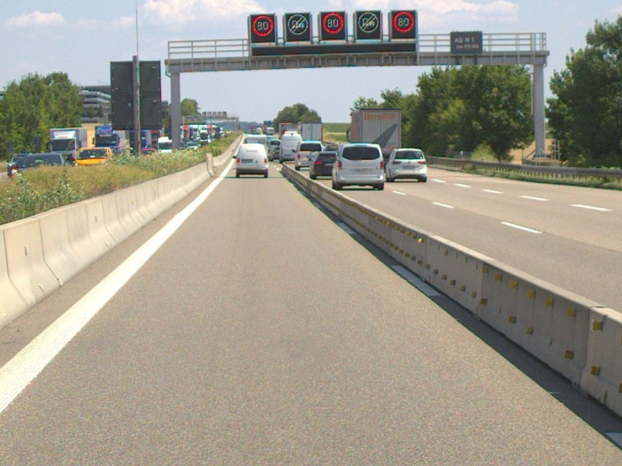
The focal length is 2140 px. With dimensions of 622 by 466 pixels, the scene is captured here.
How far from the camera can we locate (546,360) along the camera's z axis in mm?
15960

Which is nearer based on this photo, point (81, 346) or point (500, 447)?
point (500, 447)

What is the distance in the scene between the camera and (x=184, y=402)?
1316cm

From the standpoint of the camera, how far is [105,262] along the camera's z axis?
28214 mm

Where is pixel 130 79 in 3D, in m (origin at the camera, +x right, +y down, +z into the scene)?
(-6.47, -5.49, 76.61)

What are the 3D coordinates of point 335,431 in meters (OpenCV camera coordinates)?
(0.13, 1.09, 11.89)

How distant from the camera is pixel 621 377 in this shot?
1301cm

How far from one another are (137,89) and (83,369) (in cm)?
6208

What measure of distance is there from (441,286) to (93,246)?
17.5 ft

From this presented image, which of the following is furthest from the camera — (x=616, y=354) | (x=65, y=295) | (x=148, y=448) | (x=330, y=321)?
(x=65, y=295)

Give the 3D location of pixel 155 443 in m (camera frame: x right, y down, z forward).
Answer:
(-0.82, 1.10, 11.30)

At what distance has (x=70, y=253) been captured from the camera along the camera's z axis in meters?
24.9

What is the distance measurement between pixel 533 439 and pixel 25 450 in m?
2.75

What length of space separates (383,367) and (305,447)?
4166 mm

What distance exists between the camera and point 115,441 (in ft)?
37.4

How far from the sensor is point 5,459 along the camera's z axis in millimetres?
10772

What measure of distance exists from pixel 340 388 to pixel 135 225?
22276mm

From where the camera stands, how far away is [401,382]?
14348mm

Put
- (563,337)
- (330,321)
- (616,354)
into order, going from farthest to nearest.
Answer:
1. (330,321)
2. (563,337)
3. (616,354)

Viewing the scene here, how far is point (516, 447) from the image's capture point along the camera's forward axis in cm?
1130

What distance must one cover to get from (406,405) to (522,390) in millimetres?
1212

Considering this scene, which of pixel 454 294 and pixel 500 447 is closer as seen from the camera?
pixel 500 447

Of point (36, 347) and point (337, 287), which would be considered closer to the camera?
point (36, 347)
